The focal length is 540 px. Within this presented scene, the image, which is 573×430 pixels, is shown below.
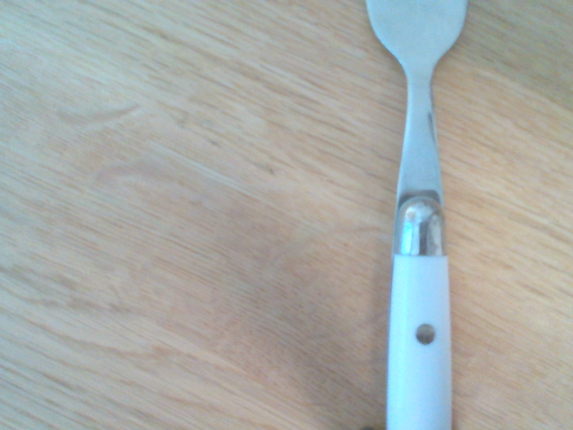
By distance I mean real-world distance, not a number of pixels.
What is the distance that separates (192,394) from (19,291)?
0.183ft

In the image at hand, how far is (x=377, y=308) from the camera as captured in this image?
0.15 m

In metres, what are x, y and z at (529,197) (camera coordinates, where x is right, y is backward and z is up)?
(0.063, -0.143, 0.003)

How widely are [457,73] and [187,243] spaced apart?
0.278ft

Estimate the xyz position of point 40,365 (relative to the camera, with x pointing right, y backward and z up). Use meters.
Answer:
(-0.069, -0.152, -0.043)

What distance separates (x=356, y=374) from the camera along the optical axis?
148mm

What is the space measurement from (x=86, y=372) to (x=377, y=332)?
8.1 cm

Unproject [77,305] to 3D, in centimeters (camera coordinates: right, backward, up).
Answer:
(-5.8, -15.1, -2.6)

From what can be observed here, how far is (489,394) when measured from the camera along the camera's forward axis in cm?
14.6

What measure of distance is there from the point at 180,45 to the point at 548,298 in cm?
11.8

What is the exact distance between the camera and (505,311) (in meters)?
0.14

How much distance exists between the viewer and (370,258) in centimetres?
14.6

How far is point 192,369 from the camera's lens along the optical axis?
15.0 cm

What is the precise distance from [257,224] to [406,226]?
3.9 cm

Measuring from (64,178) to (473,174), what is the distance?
11.0cm

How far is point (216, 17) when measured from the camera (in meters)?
0.14

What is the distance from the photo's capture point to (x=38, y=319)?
152 millimetres

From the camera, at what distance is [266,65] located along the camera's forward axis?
5.71 inches
